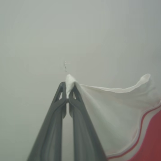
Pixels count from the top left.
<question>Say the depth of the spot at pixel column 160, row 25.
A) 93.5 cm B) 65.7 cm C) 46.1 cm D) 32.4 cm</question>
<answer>B)</answer>
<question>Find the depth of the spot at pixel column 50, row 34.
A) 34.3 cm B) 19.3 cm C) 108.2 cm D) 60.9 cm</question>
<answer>D)</answer>
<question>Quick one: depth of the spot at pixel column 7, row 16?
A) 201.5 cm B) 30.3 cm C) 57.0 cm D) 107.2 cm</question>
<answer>C)</answer>
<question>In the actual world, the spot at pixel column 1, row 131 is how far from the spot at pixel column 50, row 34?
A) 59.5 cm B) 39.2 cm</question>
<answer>A)</answer>
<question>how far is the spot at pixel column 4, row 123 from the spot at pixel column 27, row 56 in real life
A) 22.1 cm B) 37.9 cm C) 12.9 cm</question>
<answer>B)</answer>
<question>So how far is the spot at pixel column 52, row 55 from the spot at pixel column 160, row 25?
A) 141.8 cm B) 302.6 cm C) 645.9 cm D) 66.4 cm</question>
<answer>D)</answer>
